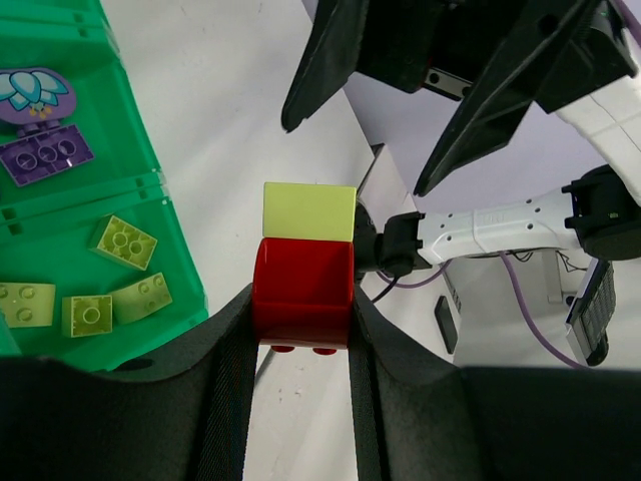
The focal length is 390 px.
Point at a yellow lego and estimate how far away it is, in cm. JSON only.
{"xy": [298, 210], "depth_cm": 13.0}
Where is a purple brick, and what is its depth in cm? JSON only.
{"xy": [34, 157], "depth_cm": 29.0}
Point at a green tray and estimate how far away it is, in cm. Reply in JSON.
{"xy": [50, 253], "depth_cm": 31.3}
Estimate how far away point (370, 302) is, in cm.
12.4
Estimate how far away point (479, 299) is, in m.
1.166
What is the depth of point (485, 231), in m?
0.501
